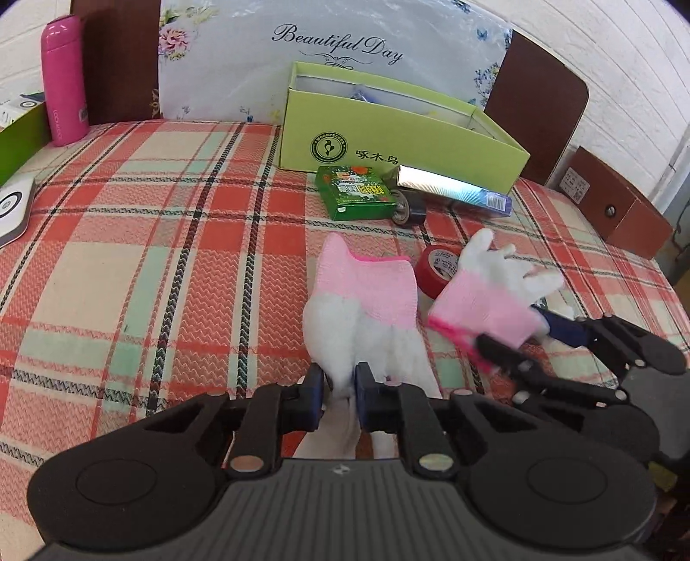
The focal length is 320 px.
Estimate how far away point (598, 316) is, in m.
0.296
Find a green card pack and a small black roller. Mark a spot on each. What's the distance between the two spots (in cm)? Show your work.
Green card pack: at (356, 192), depth ≈ 27.7 cm
Small black roller: at (408, 212), depth ≈ 27.1 cm
Offset in the image plane ≈ 4.9 cm
Depth offset = 27.7 − 27.1 = 0.6 cm
Straight-line distance = √(offset in the image plane² + depth offset²) = √(4.9² + 0.6²) = 4.9 cm
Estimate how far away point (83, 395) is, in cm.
13.1
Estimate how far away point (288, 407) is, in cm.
9.2
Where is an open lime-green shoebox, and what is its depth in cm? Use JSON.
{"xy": [401, 143], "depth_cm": 29.1}
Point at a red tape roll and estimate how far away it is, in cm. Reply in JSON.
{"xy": [438, 270], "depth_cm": 23.9}
